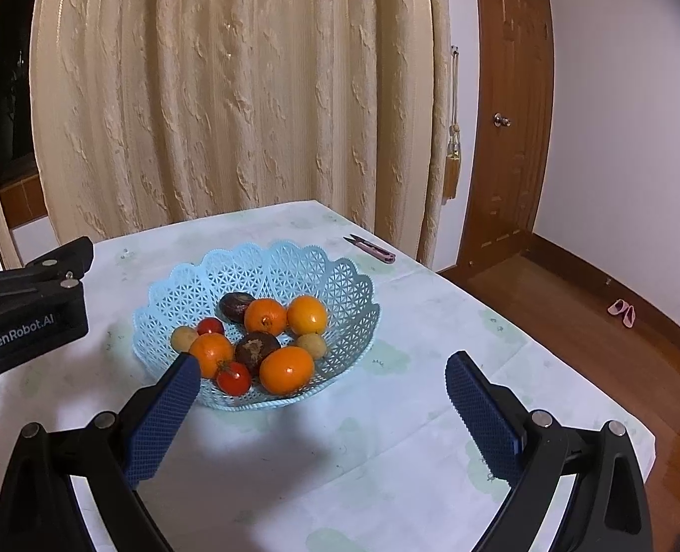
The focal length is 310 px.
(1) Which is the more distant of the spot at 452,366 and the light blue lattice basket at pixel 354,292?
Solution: The light blue lattice basket at pixel 354,292
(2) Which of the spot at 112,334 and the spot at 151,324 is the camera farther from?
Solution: The spot at 112,334
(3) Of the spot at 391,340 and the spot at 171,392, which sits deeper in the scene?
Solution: The spot at 391,340
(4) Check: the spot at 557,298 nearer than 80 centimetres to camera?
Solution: Nope
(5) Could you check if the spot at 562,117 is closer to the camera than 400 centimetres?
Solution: Yep
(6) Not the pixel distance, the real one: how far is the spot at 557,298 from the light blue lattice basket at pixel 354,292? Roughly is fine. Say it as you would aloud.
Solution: One hundred ninety-six centimetres
